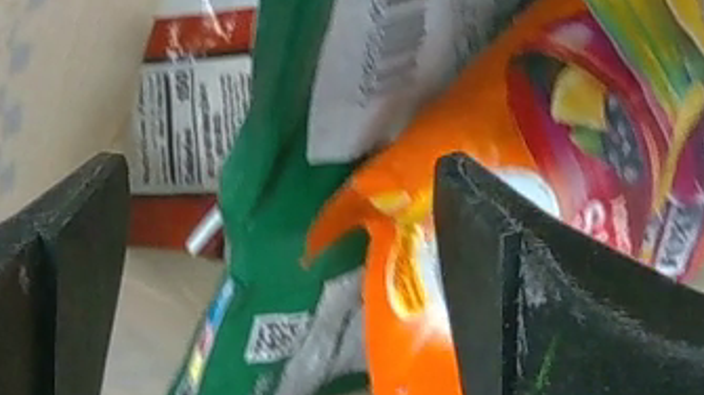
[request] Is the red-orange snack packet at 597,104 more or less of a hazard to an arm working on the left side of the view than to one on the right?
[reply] less
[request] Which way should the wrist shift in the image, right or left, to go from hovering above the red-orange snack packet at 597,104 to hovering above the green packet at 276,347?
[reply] left
